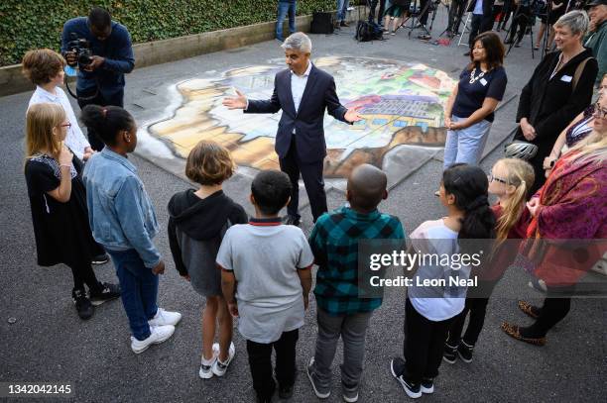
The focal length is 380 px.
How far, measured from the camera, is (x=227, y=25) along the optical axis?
33.7 feet

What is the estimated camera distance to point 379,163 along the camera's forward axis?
4.99 m

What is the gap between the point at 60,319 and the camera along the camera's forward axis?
279cm

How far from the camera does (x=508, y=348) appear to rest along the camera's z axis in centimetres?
269

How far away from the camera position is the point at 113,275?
3.21 metres

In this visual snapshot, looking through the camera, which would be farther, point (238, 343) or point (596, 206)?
point (238, 343)

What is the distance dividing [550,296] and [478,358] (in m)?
0.63

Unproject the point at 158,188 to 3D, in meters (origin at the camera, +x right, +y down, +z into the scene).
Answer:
(-1.65, -0.15, 4.36)

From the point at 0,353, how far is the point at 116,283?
2.74 ft

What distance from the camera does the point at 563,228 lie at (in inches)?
85.1

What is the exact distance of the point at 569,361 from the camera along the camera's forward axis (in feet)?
8.52

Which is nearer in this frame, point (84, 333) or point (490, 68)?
point (84, 333)

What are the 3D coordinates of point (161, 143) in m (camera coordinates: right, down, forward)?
(-1.97, -0.81, 5.32)

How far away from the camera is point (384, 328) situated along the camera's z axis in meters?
2.82

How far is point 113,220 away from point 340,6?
1291 cm

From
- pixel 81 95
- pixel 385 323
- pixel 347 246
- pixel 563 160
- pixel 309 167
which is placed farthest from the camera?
pixel 81 95

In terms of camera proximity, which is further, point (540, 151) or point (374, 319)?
point (540, 151)

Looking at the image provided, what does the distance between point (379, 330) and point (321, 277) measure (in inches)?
41.9

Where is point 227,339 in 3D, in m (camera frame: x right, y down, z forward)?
(-0.47, 0.85, 2.36)

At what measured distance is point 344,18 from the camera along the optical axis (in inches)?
531

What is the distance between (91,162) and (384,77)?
7.26m

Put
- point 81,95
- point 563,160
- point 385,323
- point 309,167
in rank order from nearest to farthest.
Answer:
point 563,160, point 385,323, point 309,167, point 81,95

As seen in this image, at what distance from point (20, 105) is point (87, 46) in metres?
3.21
